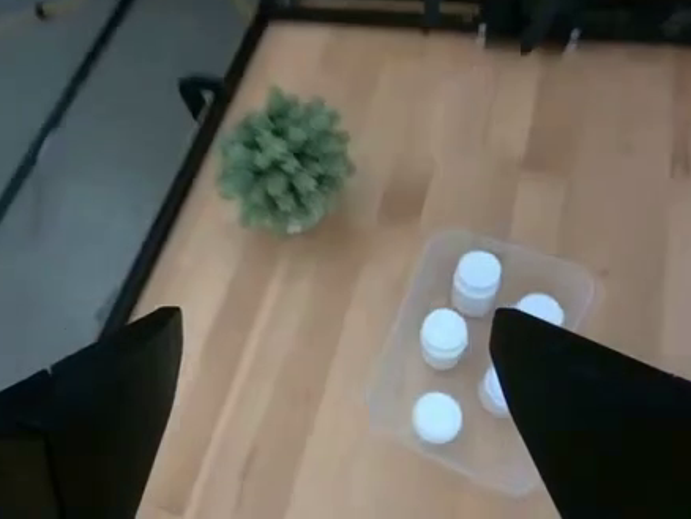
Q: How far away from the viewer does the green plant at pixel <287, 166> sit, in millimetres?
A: 495 mm from the camera.
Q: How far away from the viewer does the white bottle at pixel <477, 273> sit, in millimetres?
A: 456 mm from the camera.
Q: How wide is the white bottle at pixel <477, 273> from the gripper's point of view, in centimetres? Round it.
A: Close to 4 cm.
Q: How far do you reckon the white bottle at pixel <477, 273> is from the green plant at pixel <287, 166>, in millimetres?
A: About 200 mm, straight-line.
